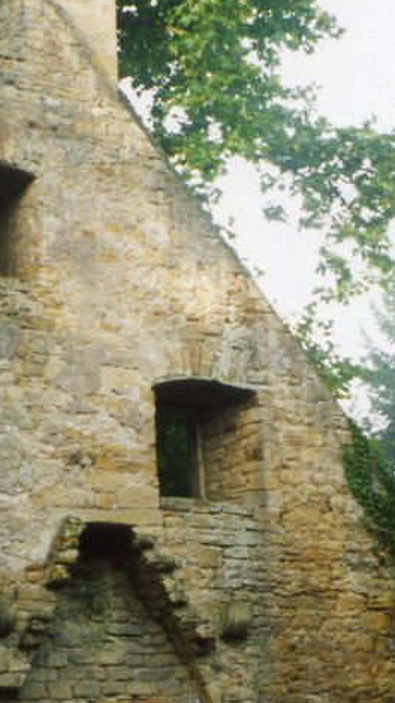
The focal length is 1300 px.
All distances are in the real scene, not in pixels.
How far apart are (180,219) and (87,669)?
3887 millimetres

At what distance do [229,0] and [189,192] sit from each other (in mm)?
4687

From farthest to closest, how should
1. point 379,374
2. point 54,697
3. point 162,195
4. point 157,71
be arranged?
point 379,374
point 157,71
point 162,195
point 54,697

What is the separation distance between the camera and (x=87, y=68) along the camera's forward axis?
36.6ft

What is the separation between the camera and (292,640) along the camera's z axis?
10431mm

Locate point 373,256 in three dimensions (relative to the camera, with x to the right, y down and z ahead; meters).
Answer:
(2.42, -1.30, 17.92)

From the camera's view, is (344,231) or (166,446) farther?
(344,231)

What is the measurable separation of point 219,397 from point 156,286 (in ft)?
3.80

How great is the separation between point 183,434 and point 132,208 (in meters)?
2.66

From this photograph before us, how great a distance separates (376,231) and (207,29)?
4128 millimetres

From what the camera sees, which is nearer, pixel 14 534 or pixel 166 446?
pixel 14 534

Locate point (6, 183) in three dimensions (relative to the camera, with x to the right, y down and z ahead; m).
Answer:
(-1.57, -1.38, 10.72)

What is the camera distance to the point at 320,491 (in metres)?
11.0

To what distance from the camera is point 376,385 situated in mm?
34423

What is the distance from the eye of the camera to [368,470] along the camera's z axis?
11.3 m

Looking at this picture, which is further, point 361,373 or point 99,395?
point 361,373

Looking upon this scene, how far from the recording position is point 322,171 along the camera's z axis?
18154 millimetres

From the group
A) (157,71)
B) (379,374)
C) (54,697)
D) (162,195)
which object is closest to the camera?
(54,697)

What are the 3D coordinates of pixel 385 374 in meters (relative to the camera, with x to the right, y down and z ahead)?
(4.96, 0.62, 34.31)

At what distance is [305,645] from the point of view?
10476 millimetres

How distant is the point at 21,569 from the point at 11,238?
2784mm

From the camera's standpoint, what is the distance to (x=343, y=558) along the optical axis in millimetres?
10908

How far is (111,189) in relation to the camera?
10886 millimetres
